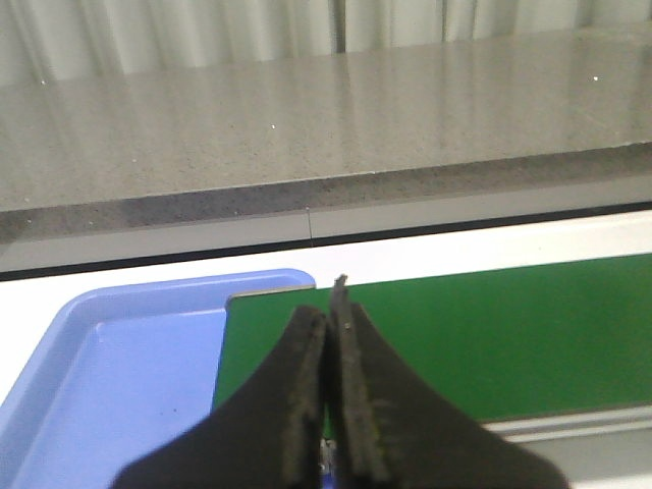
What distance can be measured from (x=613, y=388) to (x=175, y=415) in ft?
1.070

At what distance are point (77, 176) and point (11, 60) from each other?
58.6cm

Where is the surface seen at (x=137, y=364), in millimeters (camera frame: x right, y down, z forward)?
(-176, 130, 470)

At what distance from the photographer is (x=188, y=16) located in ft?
3.298

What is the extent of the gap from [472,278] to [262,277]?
21.0 centimetres

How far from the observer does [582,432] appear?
1.060ft

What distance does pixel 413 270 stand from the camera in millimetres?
559

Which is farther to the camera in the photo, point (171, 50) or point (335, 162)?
point (171, 50)

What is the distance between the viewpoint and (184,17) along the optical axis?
1.006m

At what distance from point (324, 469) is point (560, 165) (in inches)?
17.36

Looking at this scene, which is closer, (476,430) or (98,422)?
(476,430)

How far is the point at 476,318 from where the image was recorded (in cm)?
39.0

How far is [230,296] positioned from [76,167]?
345mm

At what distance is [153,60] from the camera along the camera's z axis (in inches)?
41.12

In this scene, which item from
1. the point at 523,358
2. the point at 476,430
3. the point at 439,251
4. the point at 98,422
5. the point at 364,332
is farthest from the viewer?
the point at 439,251

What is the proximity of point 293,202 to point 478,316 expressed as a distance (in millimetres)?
266

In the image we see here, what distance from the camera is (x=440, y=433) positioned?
2.44 inches

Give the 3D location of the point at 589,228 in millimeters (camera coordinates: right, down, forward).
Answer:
(312, 5, 603)

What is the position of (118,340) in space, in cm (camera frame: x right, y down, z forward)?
(-20.5, 11.5, 49.9)

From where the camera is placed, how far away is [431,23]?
1021 millimetres

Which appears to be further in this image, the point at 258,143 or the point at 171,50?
the point at 171,50

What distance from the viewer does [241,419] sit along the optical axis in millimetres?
67

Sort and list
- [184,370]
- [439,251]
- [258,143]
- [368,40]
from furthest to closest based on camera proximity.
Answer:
1. [368,40]
2. [258,143]
3. [439,251]
4. [184,370]
